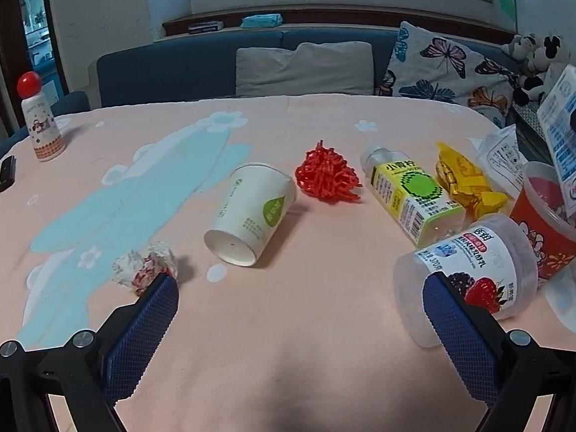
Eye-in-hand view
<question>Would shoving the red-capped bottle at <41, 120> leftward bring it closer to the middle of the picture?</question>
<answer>no</answer>
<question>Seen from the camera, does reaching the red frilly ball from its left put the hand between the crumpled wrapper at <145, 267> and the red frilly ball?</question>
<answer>yes</answer>
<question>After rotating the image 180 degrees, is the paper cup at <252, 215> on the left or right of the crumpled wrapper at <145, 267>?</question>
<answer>left</answer>
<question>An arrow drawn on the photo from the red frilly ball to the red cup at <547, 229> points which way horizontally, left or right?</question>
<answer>right</answer>
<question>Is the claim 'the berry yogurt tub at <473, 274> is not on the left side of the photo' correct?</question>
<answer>yes</answer>
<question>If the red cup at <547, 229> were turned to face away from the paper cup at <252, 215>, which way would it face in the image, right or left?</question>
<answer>right</answer>
